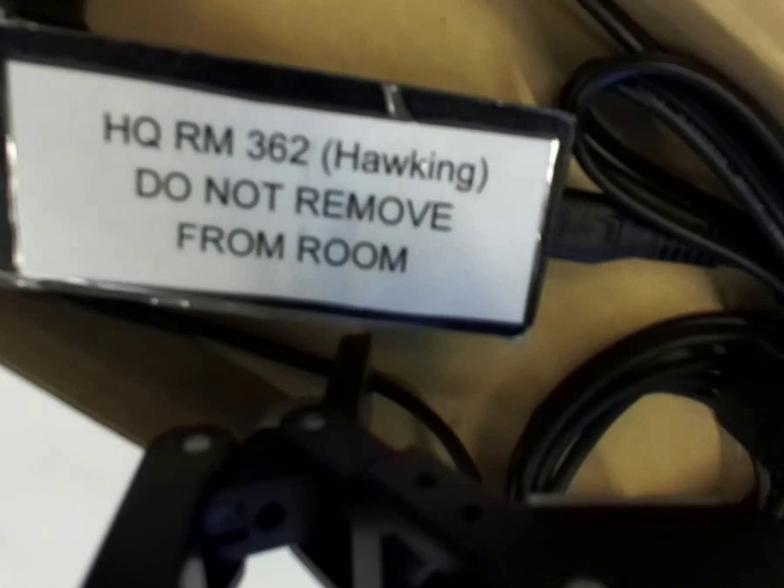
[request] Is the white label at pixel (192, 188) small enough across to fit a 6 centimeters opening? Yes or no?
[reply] Yes
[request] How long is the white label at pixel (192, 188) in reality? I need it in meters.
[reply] 0.103 meters
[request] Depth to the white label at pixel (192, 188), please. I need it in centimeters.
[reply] 12.4 centimeters
